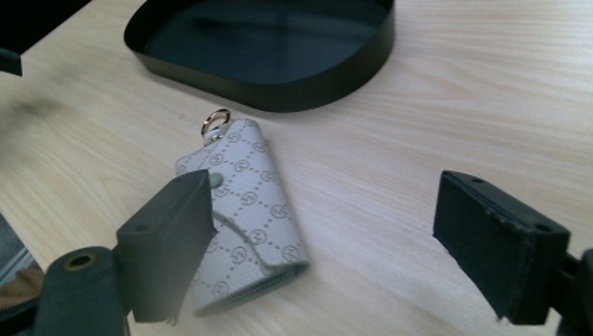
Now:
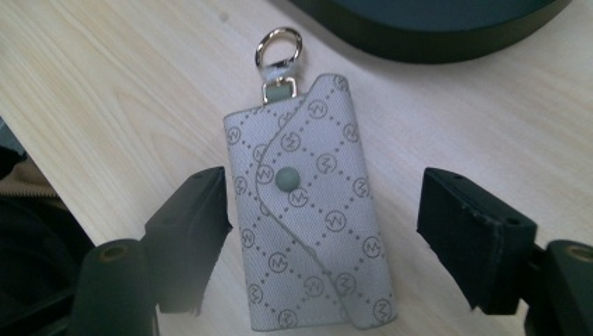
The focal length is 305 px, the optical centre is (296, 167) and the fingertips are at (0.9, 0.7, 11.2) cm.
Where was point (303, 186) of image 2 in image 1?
[225, 183]
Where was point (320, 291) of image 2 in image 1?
[244, 257]
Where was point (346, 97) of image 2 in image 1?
[255, 129]
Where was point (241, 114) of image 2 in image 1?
[186, 157]
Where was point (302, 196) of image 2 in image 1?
[225, 189]
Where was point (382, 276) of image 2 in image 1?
[289, 230]
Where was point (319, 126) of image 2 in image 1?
[235, 146]
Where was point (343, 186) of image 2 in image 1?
[253, 177]
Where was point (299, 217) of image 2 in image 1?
[223, 202]
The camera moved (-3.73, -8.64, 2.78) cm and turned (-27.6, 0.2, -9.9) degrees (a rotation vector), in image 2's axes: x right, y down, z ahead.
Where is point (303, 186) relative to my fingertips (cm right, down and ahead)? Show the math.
Match in image 1: (225, 183)
Lens distortion: small
With the camera's turn undone = (225, 183) rotated by (27.6, -0.2, 9.9) degrees = (228, 13)
Disparity in y = 13 - 186 = -173 px
Pixels from centre = 13 - 167 = -154 px
Depth = (focal length · move down - pixels from centre · move ahead) / disparity = (305 · (-8.64) - (-154) · 2.78) / (-173) = (-2635.2 - (-428.12)) / (-173) = -2207.08 / (-173) = 12.8 cm
Right of the camera = (x - centre x) · depth / focal length = (303 - 296) · 12.8 / 305 = 0.3 cm
Down from the camera = (y - centre y) · depth / focal length = (186 - 167) · 12.8 / 305 = 0.8 cm
Offset = (right, down, depth) - fingertips = (0.3, 0.8, 12.8) - (0.9, 0.7, 11.2) = (-0.6, 0.1, 1.6) cm
Between the fingers? maybe
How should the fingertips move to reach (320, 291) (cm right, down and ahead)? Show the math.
Match in image 1: (244, 257)
Lens distortion: small
With the camera's turn undone = (244, 257) rotated by (27.6, -0.2, 9.9) degrees = (242, 97)
Disparity in y = 97 - 291 = -194 px
Pixels from centre = 97 - 167 = -70 px
Depth = (focal length · move down - pixels from centre · move ahead) / disparity = (305 · (-8.64) - (-70) · 2.78) / (-194) = (-2635.2 - (-194.6)) / (-194) = -2440.6 / (-194) = 12.6 cm
Right of the camera = (x - centre x) · depth / focal length = (320 - 296) · 12.6 / 305 = 1.0 cm
Down from the camera = (y - centre y) · depth / focal length = (291 - 167) · 12.6 / 305 = 5.1 cm
Offset = (right, down, depth) - fingertips = (1.0, 5.1, 12.6) - (0.9, 0.7, 11.2) = (0.1, 4.4, 1.4) cm
Between the fingers? no
